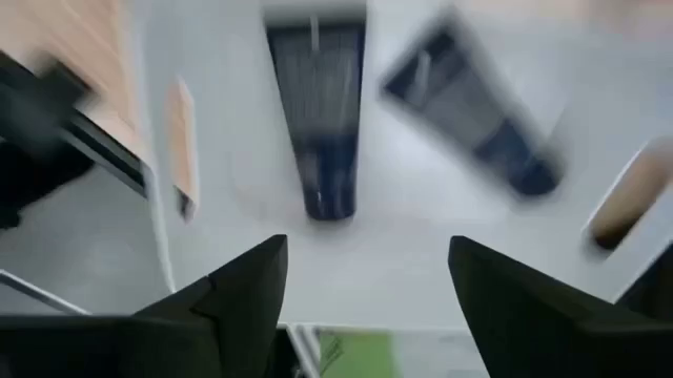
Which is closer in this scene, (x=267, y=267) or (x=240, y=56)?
(x=267, y=267)

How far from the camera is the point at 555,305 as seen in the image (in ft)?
0.202

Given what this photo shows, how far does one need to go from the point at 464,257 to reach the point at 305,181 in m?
0.114

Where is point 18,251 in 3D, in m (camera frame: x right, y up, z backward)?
(-0.819, -0.153, -0.870)

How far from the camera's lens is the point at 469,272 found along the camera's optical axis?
0.090m

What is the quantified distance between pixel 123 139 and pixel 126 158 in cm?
1.2

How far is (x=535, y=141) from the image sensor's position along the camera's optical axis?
19.1cm

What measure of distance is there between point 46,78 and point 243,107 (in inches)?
3.75

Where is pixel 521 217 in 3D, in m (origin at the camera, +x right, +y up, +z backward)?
(0.120, -0.017, -0.221)

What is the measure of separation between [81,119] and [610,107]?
0.280 meters

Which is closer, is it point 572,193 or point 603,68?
point 603,68

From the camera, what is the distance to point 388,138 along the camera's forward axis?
189 mm

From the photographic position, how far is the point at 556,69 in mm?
170

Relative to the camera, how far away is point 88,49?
0.162 metres

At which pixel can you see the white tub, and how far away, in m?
(232, 125), 0.184 m

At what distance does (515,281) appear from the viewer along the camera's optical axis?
0.072m

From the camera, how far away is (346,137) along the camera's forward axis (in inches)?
6.92

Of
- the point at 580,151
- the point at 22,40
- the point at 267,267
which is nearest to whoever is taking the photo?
the point at 267,267
